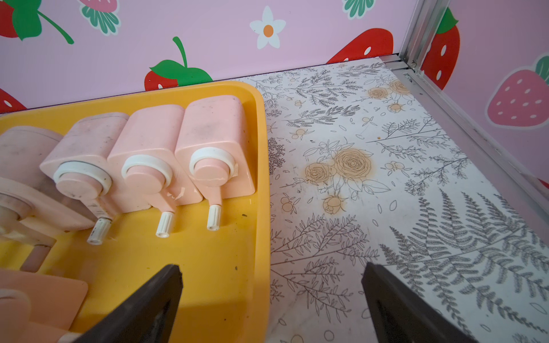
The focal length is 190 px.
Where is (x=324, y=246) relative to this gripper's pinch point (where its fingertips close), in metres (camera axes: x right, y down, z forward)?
(0.047, 0.013, 0.073)

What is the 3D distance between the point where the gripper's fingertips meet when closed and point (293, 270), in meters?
0.073

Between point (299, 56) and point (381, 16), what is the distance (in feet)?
0.507

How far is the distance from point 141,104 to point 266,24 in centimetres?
25.6

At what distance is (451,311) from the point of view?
0.133m

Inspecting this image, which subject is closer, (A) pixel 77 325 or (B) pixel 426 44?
(A) pixel 77 325

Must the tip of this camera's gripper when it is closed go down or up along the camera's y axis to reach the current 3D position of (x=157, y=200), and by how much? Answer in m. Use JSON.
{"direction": "up", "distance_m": 0.023}

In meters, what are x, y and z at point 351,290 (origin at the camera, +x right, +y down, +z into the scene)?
(0.062, 0.087, 0.147)

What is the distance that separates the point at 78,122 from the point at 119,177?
7.3cm

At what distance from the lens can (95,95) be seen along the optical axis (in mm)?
427

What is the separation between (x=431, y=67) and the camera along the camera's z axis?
1.158 ft

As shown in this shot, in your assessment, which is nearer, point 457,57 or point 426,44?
point 457,57

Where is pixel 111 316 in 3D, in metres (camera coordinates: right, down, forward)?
(-0.052, 0.045, 0.063)

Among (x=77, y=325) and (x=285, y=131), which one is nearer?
(x=77, y=325)

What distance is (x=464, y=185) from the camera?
0.186 metres

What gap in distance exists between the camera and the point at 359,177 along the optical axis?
0.205 m

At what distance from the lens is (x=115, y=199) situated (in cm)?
18.6

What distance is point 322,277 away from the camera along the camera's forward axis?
15.5 centimetres

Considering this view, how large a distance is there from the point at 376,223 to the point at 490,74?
274 mm

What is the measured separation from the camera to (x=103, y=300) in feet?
0.533

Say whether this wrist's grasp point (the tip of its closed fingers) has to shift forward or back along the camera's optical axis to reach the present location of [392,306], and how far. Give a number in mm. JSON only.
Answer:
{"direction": "back", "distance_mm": 22}

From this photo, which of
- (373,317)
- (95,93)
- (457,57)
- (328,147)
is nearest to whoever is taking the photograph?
(373,317)

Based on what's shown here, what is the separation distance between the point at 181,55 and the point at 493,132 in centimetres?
51.8

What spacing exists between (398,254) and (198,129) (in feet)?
0.618

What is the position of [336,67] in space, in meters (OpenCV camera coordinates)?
(0.119, -0.169, 0.349)

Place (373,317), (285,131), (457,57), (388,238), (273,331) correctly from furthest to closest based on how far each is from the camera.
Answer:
(457,57) → (285,131) → (388,238) → (273,331) → (373,317)

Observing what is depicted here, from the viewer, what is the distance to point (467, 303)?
0.440ft
